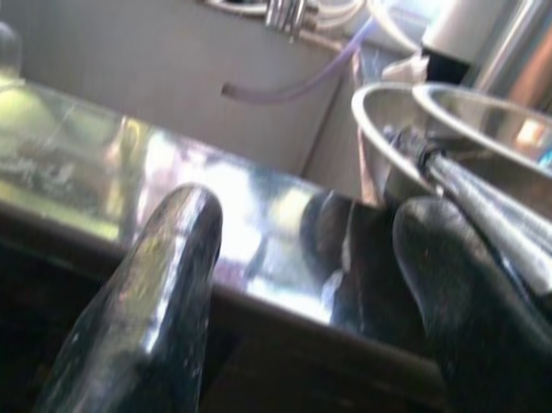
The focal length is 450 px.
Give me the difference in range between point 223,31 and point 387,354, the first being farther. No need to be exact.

447 millimetres

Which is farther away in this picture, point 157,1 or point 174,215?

Point 157,1

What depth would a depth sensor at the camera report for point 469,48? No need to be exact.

461 millimetres

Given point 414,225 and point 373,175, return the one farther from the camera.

Point 373,175

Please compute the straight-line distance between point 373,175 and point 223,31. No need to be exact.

462 millimetres

